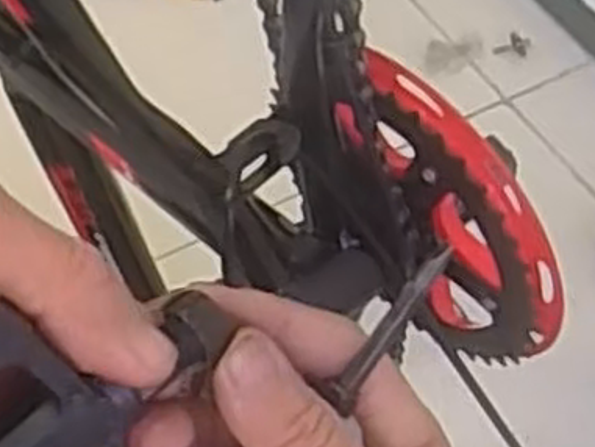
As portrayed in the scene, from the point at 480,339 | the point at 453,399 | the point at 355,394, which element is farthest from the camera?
the point at 453,399

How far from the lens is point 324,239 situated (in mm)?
458

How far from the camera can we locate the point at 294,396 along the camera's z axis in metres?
0.297

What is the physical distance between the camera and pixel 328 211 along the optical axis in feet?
1.483

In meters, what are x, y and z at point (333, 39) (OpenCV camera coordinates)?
(0.013, -0.066, 0.403)

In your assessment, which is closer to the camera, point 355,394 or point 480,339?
point 355,394

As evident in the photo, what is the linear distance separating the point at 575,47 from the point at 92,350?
1026 mm

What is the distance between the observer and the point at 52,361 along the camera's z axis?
269mm

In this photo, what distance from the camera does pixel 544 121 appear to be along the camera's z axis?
1169 mm

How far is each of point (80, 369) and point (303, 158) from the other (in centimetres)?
18.6

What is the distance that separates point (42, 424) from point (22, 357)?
2.2 cm

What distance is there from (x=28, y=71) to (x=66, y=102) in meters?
0.024

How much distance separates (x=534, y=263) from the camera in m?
0.422

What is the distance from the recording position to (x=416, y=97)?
16.59 inches

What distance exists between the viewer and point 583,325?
0.999m

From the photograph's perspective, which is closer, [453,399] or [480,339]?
[480,339]

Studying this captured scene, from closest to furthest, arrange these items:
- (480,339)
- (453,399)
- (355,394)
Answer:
(355,394) → (480,339) → (453,399)

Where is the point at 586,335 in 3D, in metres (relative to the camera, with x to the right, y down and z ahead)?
(0.262, 0.101, 0.995)

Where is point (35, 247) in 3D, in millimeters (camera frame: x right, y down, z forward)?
(-63, 6, 272)

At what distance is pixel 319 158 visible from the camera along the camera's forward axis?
1.442 feet
